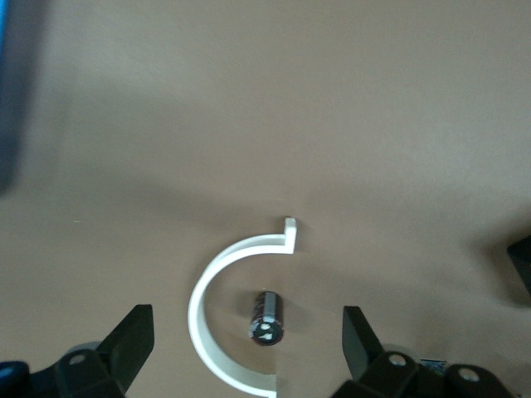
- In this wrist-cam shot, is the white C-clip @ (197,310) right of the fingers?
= no
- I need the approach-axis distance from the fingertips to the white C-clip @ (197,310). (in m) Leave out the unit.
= 0.131
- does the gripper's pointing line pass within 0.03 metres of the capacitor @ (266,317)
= no
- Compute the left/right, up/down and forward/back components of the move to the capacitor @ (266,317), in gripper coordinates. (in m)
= right by 0.009, down by 0.044, forward by 0.104
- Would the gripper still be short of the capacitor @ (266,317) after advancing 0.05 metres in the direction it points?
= yes
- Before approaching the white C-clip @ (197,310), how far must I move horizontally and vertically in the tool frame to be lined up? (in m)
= left by 0.056, down by 0.050
